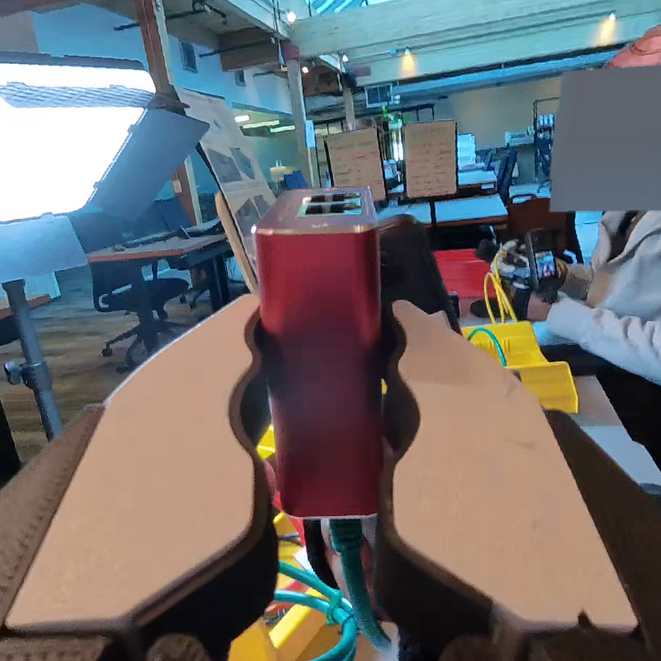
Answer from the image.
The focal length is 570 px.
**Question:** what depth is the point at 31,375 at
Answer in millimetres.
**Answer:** 812 mm.

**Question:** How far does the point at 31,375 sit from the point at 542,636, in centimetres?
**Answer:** 87.7 cm.

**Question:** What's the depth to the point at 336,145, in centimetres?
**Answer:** 256.1 cm.

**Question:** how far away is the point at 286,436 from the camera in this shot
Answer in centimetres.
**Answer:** 11.9 cm.

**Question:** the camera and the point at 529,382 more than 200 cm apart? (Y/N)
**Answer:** N.

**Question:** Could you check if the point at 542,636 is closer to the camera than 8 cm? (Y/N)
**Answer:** Y.

